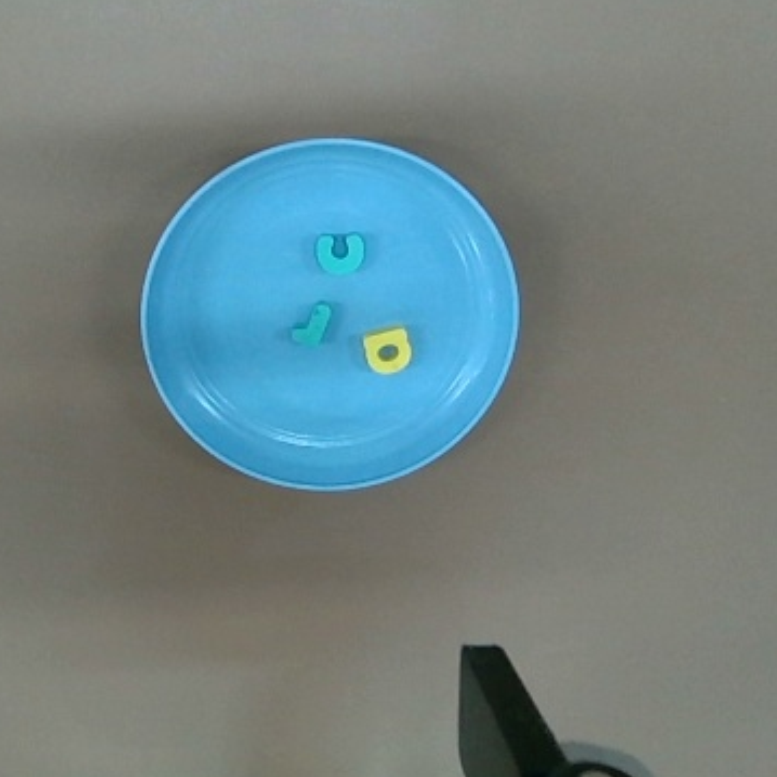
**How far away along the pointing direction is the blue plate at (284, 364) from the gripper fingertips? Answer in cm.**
30.6 cm

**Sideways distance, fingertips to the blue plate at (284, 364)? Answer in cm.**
1.9 cm right

